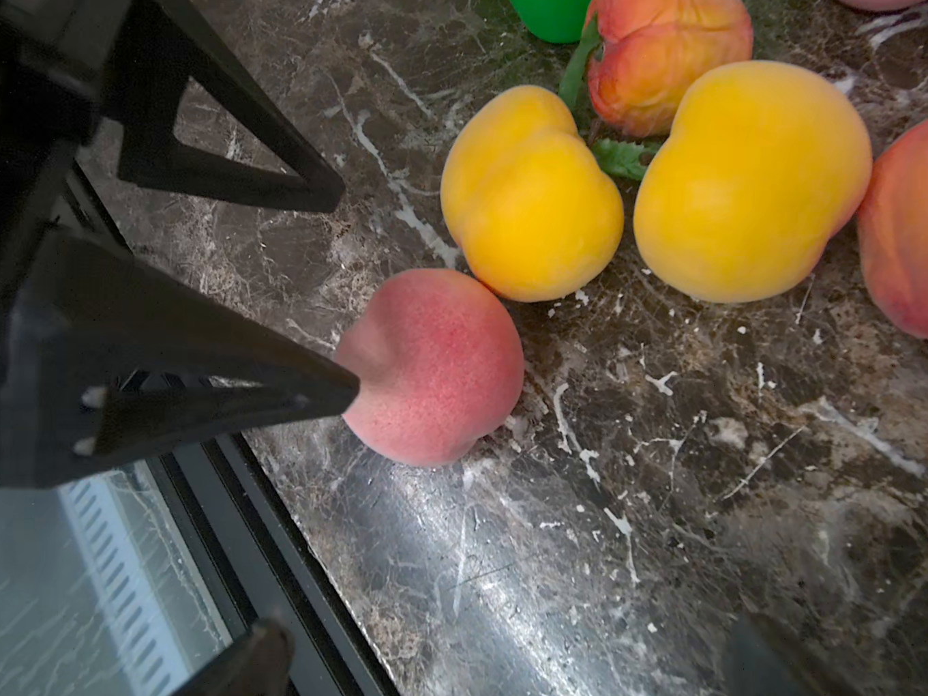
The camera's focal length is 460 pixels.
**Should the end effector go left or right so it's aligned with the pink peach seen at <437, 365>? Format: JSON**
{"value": "left"}

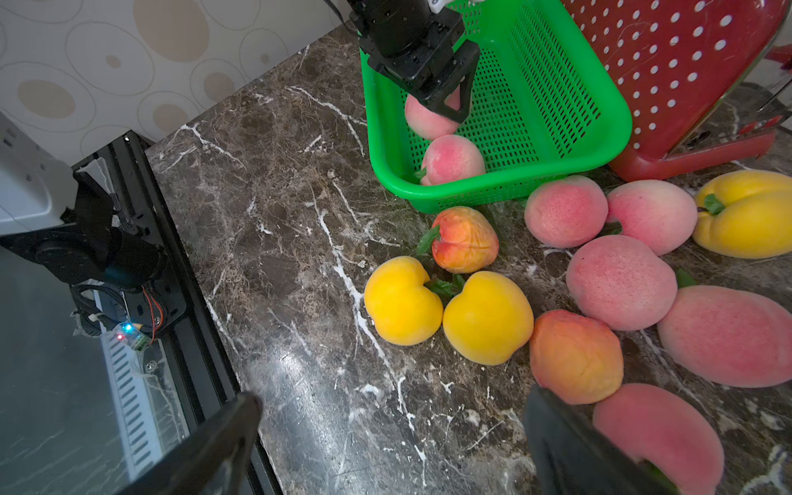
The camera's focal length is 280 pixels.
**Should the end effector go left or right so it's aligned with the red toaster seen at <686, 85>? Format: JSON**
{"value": "right"}

